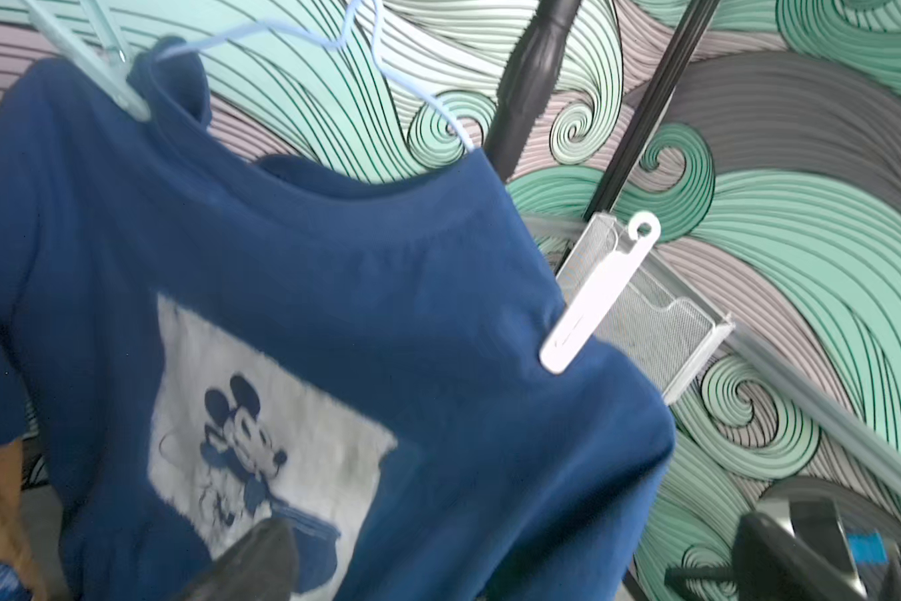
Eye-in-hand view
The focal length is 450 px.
Input: Could you tell me how far to the left or right the navy t-shirt @ x=265, y=339 is from the fingers?
[a] right: 142mm
[b] left: 142mm
Output: [b]
Input: how far forward must the claw go to be level with the navy t-shirt @ x=265, y=339
[a] 152mm
[b] 312mm
Output: [a]
